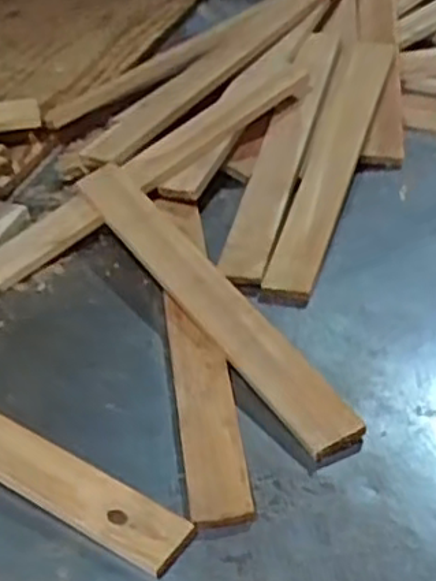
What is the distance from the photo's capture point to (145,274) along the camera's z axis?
976 millimetres

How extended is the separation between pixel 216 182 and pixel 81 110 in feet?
0.921

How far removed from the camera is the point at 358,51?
3.708 feet

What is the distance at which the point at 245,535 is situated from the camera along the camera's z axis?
2.285ft

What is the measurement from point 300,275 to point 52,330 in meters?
0.295

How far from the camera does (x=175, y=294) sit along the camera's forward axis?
0.918 m

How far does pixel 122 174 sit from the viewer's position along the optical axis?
1054 mm

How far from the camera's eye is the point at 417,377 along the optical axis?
82.5 centimetres

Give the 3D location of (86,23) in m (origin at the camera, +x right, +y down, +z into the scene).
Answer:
(-0.211, -0.414, 1.379)

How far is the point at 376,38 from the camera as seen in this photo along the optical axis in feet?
3.795

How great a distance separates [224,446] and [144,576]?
153 mm

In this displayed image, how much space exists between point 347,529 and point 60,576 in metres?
0.264

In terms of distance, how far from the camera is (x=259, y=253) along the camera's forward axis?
37.60 inches

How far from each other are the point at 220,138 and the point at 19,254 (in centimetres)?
28.8

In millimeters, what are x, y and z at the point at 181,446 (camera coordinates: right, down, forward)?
(-36, 152, 757)

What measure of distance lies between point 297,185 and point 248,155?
13.1 centimetres

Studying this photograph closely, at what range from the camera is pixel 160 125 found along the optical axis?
3.491ft

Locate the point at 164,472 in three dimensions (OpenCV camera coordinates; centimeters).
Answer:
(-5.3, 17.9, 76.5)
